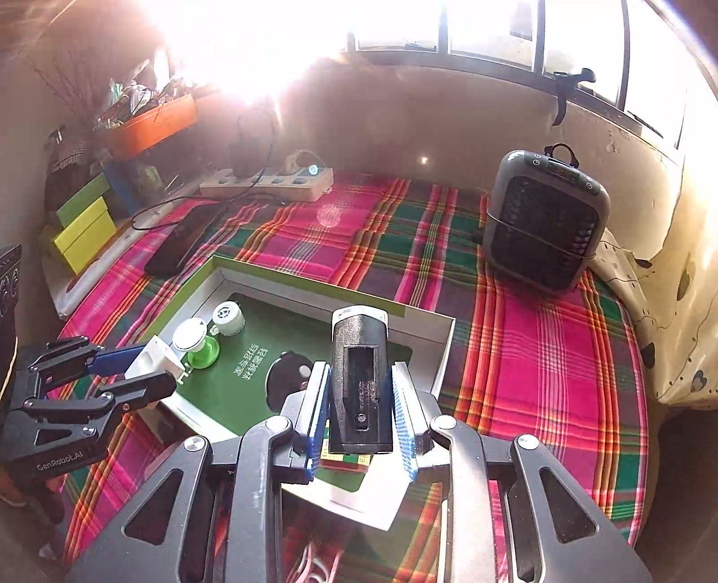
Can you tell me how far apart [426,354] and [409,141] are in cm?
33.8

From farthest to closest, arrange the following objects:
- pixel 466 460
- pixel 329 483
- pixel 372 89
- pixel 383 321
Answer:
1. pixel 372 89
2. pixel 329 483
3. pixel 383 321
4. pixel 466 460

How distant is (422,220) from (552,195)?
0.18 metres

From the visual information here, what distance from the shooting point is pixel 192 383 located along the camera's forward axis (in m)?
0.20

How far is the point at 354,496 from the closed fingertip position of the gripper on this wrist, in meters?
0.09

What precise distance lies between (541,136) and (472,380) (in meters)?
0.35

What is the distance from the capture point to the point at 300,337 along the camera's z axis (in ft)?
0.76

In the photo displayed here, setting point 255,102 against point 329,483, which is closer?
point 329,483

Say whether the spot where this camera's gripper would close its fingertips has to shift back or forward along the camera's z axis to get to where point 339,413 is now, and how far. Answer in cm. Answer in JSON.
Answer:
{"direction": "back", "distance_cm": 2.5}

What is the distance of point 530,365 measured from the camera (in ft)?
0.66

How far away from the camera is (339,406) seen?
0.11 metres

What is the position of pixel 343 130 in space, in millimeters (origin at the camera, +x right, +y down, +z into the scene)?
(-24, -286, 402)

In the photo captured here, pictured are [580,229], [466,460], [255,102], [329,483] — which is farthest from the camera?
[255,102]

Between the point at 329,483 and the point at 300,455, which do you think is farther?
the point at 329,483

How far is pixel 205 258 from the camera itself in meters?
0.31

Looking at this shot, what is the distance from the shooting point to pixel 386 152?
0.41 m

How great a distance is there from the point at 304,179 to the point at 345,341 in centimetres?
33.7

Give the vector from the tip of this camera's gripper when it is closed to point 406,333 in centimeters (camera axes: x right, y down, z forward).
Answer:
(3.8, -1.0, 8.9)

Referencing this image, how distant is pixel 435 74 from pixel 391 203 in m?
0.21

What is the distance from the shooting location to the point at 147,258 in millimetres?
335

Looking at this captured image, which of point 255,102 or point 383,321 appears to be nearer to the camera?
point 383,321

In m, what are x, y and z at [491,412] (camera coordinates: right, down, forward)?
(0.101, 0.084, 0.178)

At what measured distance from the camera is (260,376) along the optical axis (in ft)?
0.68

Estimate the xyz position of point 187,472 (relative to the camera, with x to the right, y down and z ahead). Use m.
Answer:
(-0.046, 0.046, 0.053)

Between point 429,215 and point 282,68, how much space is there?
37.2cm

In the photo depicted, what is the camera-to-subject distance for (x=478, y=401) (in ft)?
0.60

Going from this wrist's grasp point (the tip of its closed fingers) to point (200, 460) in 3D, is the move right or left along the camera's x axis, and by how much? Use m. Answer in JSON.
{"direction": "left", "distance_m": 0.045}
